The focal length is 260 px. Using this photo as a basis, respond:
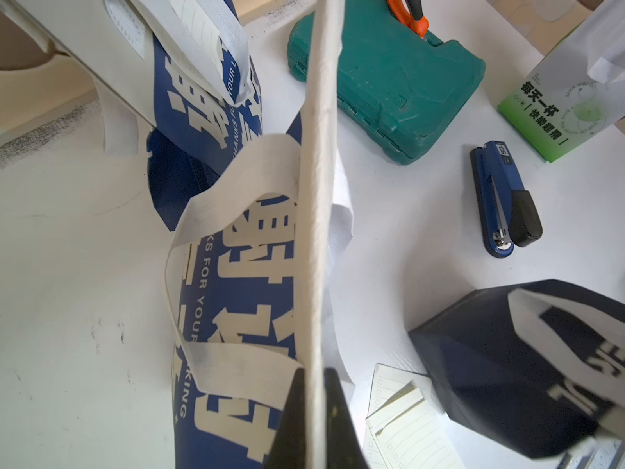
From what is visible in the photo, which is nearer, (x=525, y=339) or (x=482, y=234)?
(x=525, y=339)

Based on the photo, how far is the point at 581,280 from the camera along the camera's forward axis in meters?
0.368

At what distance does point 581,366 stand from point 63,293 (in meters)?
0.479

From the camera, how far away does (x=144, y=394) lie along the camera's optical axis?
0.898 ft

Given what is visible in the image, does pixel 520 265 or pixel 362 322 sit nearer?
pixel 362 322

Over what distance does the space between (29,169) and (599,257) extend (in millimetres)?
777

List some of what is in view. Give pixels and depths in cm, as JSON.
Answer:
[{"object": "stapler", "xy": [504, 199], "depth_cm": 33.8}]

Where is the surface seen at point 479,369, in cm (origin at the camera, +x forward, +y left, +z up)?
(23.0, -14.8, -11.1)

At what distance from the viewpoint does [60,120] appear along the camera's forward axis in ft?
1.115

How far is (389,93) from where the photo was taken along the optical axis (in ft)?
1.116

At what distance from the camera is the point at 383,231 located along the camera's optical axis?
35.0 centimetres

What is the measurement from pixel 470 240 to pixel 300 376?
0.358 meters

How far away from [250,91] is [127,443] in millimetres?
365

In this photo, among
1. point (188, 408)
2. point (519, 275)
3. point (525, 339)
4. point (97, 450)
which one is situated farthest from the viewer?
point (519, 275)

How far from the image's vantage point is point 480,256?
35.8cm

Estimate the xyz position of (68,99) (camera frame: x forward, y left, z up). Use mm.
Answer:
(350, 323, 168)

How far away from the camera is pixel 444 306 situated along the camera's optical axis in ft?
1.095

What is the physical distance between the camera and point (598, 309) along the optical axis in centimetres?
21.1
